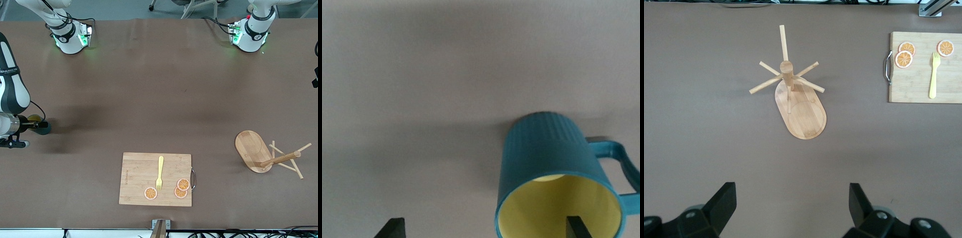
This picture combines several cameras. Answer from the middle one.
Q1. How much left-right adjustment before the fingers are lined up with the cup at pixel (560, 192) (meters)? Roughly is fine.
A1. 0.06 meters to the right.

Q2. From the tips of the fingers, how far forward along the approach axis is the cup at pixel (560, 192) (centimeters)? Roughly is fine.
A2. 9 centimeters.

